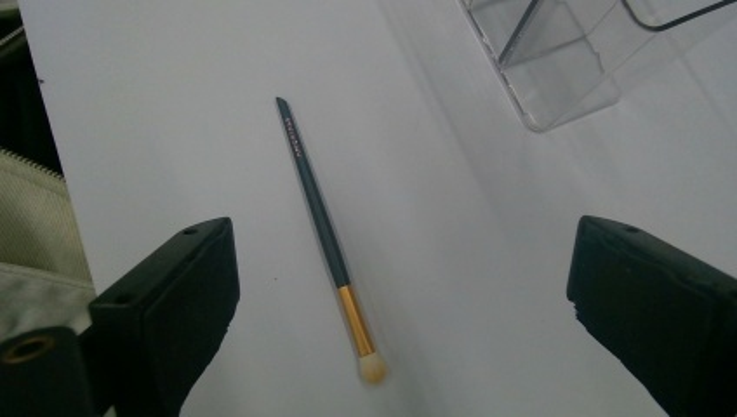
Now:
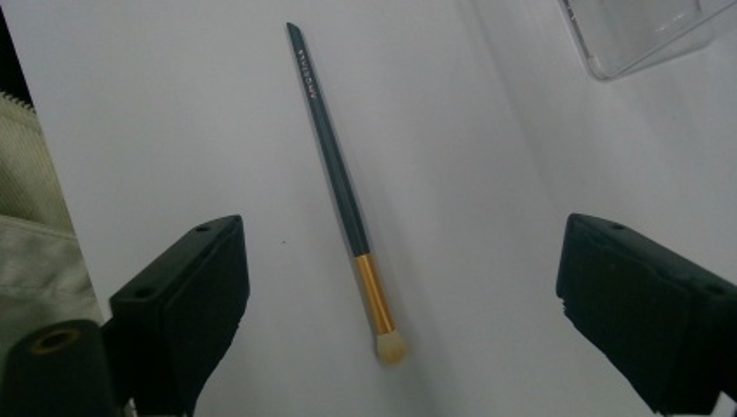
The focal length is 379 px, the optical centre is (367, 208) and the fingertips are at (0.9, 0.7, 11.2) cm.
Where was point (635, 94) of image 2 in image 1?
[566, 142]
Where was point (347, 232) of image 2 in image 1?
[330, 266]
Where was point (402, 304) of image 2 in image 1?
[381, 329]
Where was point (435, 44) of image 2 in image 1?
[399, 109]
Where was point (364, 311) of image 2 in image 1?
[347, 336]
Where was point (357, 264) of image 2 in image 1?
[339, 295]
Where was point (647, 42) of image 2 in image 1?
[568, 99]
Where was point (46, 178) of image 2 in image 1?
[64, 235]
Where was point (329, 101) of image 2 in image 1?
[313, 159]
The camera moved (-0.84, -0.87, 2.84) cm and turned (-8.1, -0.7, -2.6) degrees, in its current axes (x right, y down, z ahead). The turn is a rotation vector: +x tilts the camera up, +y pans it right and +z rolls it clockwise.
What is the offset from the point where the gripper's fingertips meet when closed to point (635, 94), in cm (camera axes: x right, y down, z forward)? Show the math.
Match in image 1: (566, 142)
Lens distortion: small
With the camera's turn undone = (566, 142) rotated by (8.1, 0.7, 2.6) degrees = (583, 94)
Shift in x = 583 - 635 = -52 px
Pixels from centre = 583 - 367 = 216 px
Depth = (focal length × move right - pixels from centre × move ahead) / shift = (379 × (-0.84) - 216 × 2.84) / (-52) = (-318.36 - 613.44) / (-52) = -931.8 / (-52) = 17.9 cm
Right of the camera = (x - centre x) × depth / focal length = (635 - 367) × 17.9 / 379 = 12.7 cm
Down from the camera = (y - centre y) × depth / focal length = (94 - 208) × 17.9 / 379 = -5.4 cm
From the fingertips = (right, down, depth) - fingertips = (12.7, -5.4, 17.9) - (0.9, 0.7, 11.2) = (11.8, -6.1, 6.7) cm
Would closing now pinch that exact spot? no
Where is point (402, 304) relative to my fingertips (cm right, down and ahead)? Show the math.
Match in image 1: (381, 329)
Lens distortion: small
With the camera's turn undone = (381, 329) rotated by (8.1, 0.7, 2.6) degrees = (381, 273)
Shift in y = 273 - 304 = -31 px
Pixels from centre = 273 - 208 = 65 px
Depth = (focal length × move down - pixels from centre × move ahead) / shift = (379 × (-0.87) - 65 × 2.84) / (-31) = (-329.73 - 184.6) / (-31) = -514.33 / (-31) = 16.6 cm
Right of the camera = (x - centre x) × depth / focal length = (402 - 367) × 16.6 / 379 = 1.5 cm
Down from the camera = (y - centre y) × depth / focal length = (304 - 208) × 16.6 / 379 = 4.2 cm
From the fingertips = (right, down, depth) - fingertips = (1.5, 4.2, 16.6) - (0.9, 0.7, 11.2) = (0.6, 3.5, 5.4) cm
Would closing now pinch that exact spot? no
